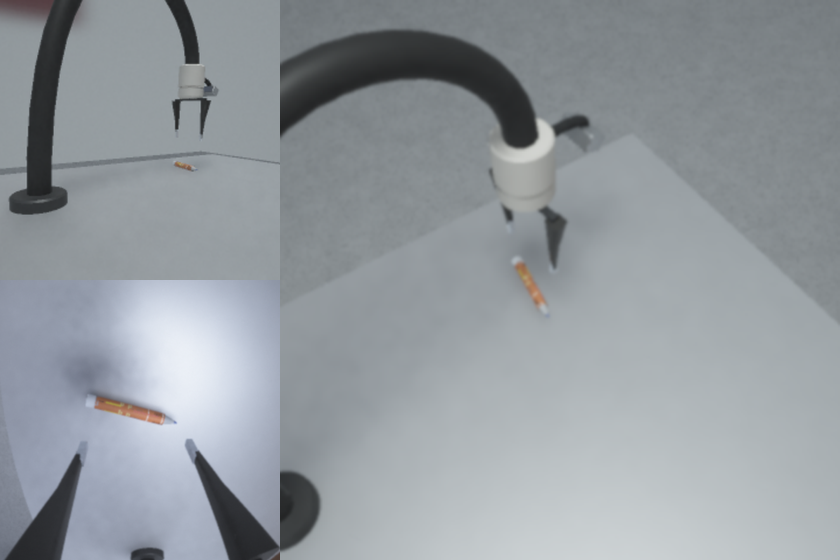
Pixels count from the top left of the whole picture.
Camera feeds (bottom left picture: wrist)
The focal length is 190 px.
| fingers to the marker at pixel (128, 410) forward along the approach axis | 2.9 inches |
